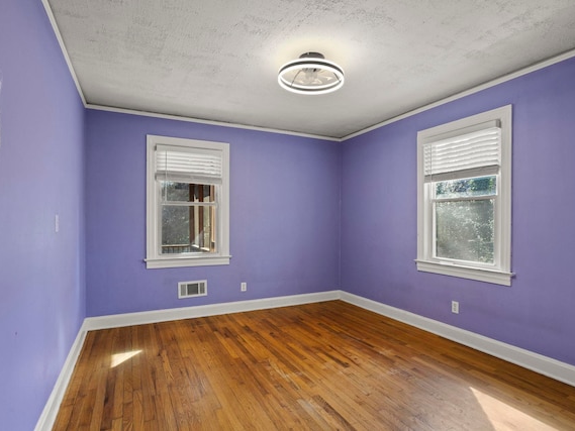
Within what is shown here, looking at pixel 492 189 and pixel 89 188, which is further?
pixel 89 188

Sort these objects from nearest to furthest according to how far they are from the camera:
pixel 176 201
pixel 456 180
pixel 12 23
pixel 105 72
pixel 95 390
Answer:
pixel 12 23
pixel 95 390
pixel 105 72
pixel 456 180
pixel 176 201

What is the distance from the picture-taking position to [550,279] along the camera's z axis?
9.35 feet

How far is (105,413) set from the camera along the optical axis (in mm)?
2283

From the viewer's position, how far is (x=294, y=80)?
3.04 meters

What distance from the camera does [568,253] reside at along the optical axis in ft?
8.96

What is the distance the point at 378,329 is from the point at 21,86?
154 inches

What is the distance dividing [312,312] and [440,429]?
2.71m

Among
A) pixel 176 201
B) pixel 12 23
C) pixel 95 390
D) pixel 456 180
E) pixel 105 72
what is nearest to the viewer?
pixel 12 23

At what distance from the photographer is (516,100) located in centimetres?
311

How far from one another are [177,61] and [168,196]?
78.1 inches

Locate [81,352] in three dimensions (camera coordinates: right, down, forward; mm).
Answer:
(-2024, 1348, 3276)

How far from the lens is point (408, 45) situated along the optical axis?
266 cm

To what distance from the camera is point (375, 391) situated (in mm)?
2586

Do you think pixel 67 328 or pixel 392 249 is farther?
pixel 392 249

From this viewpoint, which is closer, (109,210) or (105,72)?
(105,72)

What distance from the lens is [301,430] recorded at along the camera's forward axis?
6.90 ft

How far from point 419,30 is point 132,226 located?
3.71 meters

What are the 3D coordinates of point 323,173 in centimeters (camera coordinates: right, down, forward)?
(60, -70, 551)

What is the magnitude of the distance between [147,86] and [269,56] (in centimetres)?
146

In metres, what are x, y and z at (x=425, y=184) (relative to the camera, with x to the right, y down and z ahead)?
(1.67, -0.38, 4.05)

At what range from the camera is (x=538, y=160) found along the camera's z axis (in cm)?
295

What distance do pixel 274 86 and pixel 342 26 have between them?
1190 millimetres
